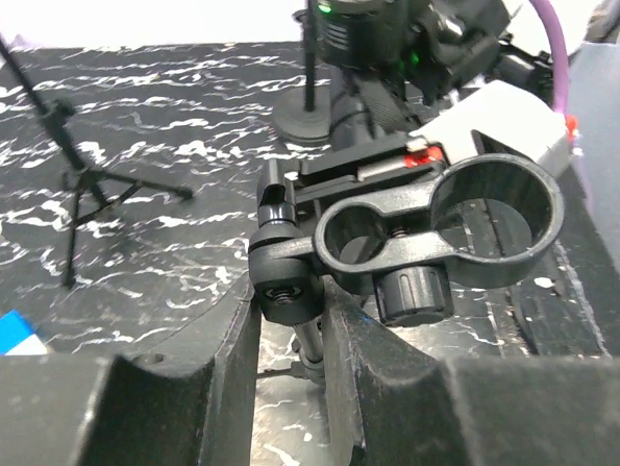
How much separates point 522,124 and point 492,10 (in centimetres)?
12.2

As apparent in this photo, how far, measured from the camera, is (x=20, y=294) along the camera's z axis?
0.437 m

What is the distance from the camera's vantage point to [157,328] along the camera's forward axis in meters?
0.418

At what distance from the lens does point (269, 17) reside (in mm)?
703

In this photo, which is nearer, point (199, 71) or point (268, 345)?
point (268, 345)

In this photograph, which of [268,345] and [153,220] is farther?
[153,220]

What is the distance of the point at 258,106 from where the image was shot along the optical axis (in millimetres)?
614

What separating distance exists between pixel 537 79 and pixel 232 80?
16.86 inches

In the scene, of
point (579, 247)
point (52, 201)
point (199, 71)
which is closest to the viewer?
point (579, 247)

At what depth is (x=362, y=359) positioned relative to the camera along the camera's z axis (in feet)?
0.241

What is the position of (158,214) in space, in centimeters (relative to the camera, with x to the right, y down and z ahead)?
(-18.7, -2.3, 50.0)

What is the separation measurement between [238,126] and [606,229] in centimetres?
49.3

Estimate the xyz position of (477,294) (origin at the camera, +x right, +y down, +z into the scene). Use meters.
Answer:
(0.181, 0.066, 0.446)

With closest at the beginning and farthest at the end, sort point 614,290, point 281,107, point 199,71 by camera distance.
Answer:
point 614,290
point 281,107
point 199,71

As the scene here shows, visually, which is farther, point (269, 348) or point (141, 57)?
point (141, 57)

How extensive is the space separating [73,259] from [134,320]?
102mm

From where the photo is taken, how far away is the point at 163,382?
0.139 feet

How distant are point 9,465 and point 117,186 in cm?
55.4

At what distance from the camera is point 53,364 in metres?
0.033

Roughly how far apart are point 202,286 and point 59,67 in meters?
0.509

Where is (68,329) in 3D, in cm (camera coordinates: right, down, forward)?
(-25.3, 10.1, 41.6)

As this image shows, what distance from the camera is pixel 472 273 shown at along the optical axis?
97mm

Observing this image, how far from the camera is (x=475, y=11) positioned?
273 millimetres
